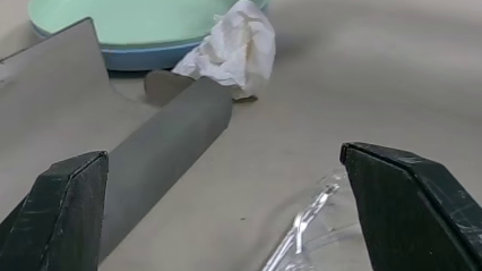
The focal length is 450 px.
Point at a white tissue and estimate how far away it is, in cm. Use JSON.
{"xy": [234, 54], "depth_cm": 26.0}
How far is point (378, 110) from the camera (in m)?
0.258
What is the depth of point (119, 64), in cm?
30.3
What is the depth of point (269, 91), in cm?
27.9
